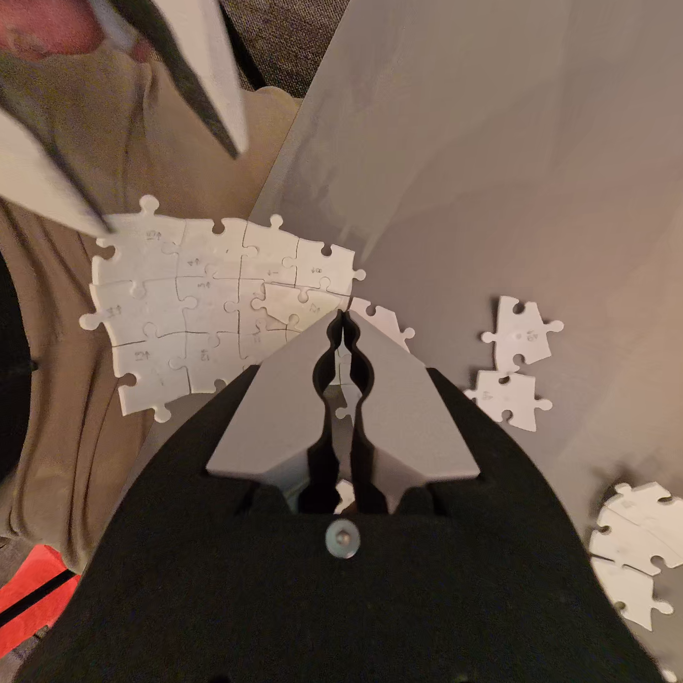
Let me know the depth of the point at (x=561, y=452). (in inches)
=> 5.6 inches
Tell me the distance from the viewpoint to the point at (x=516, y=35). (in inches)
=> 5.2 inches
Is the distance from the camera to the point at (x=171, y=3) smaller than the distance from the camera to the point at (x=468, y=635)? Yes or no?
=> no
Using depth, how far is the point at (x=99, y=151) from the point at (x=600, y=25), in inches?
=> 11.5 inches
